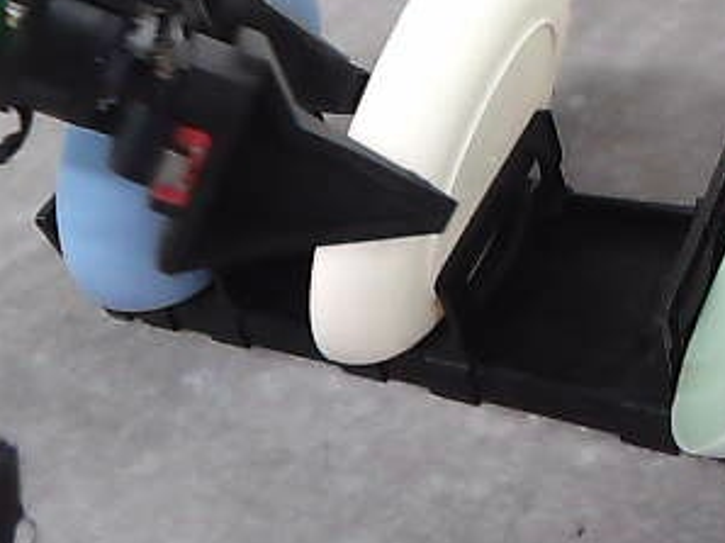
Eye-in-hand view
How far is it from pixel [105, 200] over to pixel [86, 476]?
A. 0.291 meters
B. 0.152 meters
B. 0.152 meters

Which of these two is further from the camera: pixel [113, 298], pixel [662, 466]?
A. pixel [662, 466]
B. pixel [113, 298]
B. pixel [113, 298]

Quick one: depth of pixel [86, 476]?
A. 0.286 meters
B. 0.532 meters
B. 0.532 meters

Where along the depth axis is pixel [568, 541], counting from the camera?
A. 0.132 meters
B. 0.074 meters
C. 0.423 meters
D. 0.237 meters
C. 0.423 meters

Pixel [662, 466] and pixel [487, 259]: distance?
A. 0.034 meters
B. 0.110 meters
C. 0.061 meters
B. 0.110 meters

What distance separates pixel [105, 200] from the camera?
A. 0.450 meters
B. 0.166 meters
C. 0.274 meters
A. 0.450 meters

